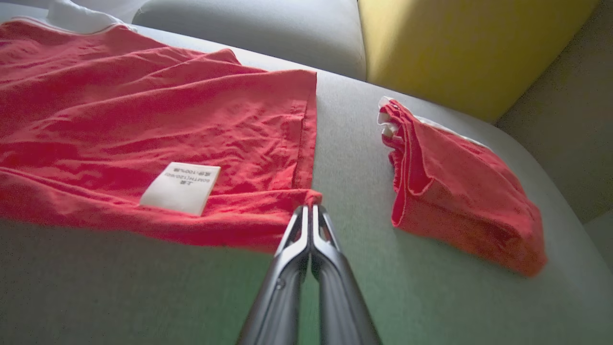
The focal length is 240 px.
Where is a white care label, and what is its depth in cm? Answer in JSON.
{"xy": [177, 192], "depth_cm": 17.1}
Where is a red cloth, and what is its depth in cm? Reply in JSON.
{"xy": [462, 205], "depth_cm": 18.7}
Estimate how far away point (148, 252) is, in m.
0.16
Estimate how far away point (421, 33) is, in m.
0.46
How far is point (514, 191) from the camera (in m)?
0.21
